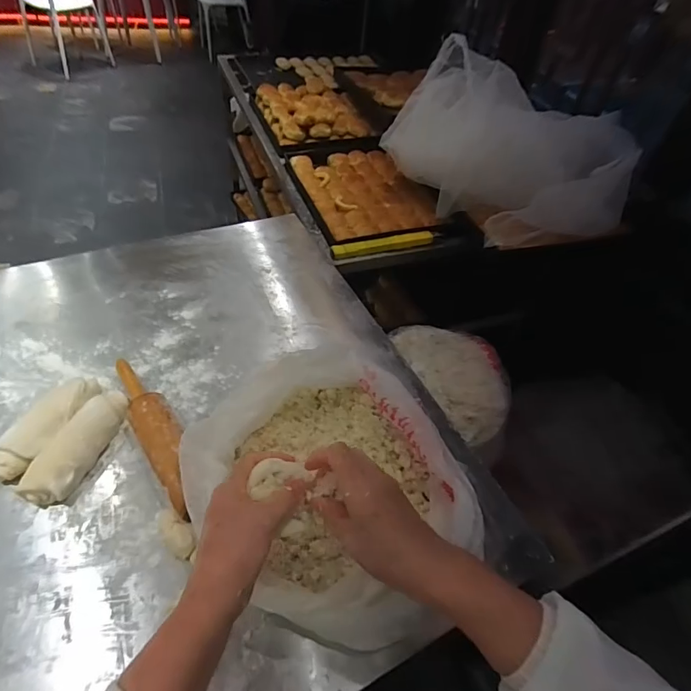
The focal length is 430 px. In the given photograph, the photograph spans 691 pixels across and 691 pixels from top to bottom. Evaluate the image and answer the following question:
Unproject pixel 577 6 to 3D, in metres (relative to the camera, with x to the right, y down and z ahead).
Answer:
(0.591, -0.862, 1.095)

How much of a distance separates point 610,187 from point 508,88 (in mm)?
303

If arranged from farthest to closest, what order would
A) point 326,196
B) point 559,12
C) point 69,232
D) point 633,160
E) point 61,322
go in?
point 69,232 > point 559,12 > point 326,196 > point 633,160 > point 61,322

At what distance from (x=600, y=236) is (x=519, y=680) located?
2.855 feet

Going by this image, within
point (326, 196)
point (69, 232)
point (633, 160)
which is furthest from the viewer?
point (69, 232)

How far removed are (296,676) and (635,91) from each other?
4.320ft

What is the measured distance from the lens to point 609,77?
1.069 meters

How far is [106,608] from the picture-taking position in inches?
17.20

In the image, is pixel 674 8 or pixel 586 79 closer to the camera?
pixel 674 8

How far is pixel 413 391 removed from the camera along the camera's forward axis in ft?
2.151

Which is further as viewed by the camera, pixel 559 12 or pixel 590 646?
pixel 559 12

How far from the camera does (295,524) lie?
1.304 ft

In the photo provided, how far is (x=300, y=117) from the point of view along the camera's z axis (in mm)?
1203

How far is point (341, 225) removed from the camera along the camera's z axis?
96.2 centimetres

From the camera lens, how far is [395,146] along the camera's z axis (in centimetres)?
102.1

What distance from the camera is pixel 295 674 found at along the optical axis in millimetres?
412

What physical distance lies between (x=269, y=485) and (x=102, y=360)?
1.299 feet

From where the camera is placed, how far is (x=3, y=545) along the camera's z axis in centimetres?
46.2

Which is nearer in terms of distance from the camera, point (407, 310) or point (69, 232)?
point (407, 310)

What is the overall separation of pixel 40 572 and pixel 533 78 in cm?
156.1

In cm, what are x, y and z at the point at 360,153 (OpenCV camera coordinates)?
(4.2, -54.1, 121.0)

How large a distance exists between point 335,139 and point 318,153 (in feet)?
0.392

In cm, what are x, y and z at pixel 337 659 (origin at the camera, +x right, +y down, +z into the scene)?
(-0.8, 31.1, 42.5)
